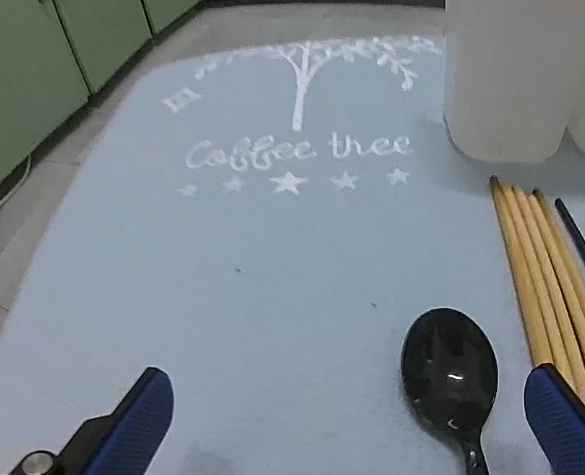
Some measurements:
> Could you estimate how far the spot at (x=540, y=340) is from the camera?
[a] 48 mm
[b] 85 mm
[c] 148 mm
c
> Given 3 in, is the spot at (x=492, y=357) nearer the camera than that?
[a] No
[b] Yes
a
